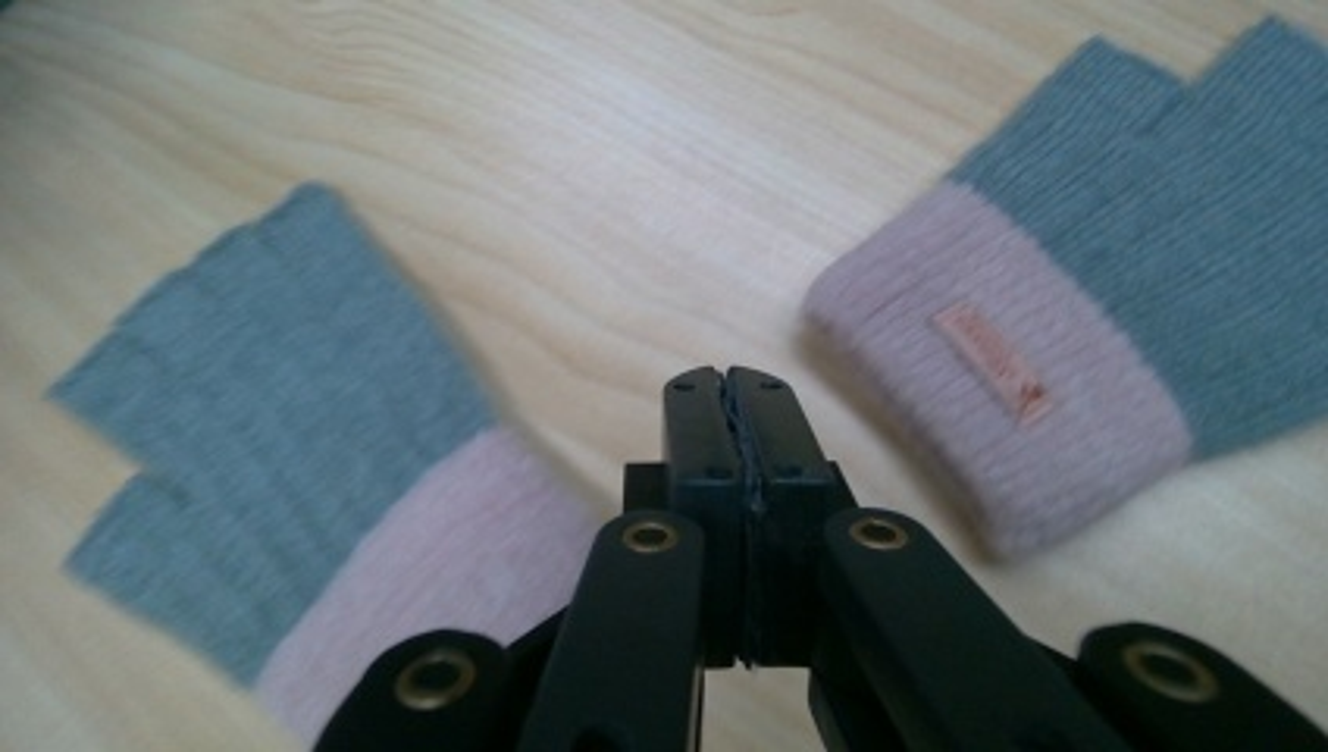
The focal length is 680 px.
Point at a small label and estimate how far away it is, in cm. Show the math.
Pixel: (969, 333)
Edges: (950, 307), (1041, 415)
Size in pixels = √((1041 - 950)² + (415 - 307)²) = 141 px
Physical size ≈ 3.4 cm
Depth = focal length · physical size / size in pixels = 680 · 3.4 / 141 = 16.4 cm
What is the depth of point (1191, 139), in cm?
17.8
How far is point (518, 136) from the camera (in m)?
0.204
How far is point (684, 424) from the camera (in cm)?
9.1
